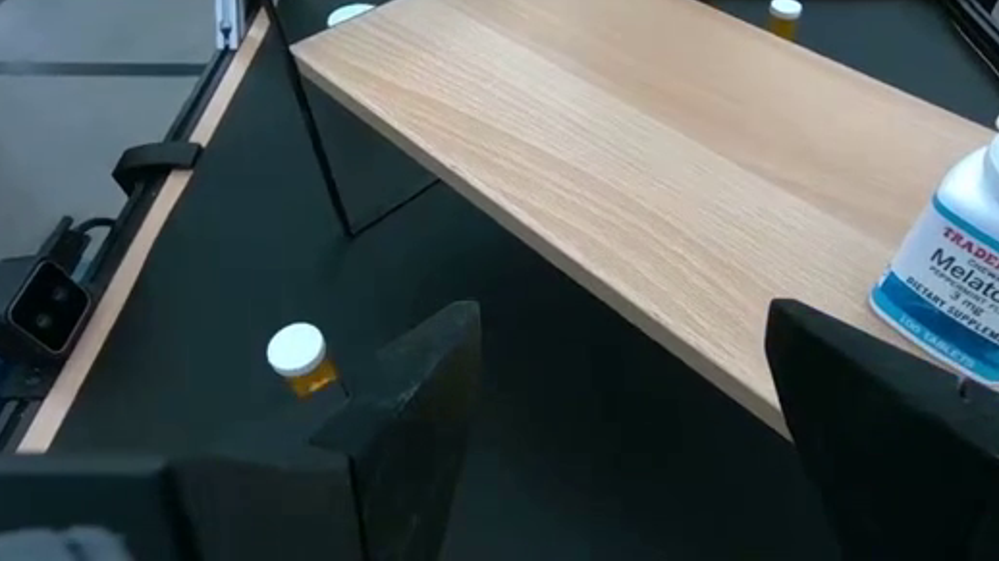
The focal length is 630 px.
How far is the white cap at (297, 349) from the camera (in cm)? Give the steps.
True size ≈ 2.6 cm
Edges: (270, 363), (321, 337)
Size in the image = √((321 - 270)² + (363 - 337)²) = 57 px
Depth = focal length · true size / size in the image = 630 · 2.6 / 57 = 28.7 cm
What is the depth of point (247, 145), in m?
0.49
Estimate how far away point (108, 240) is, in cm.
42.3
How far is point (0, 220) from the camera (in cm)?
152.1
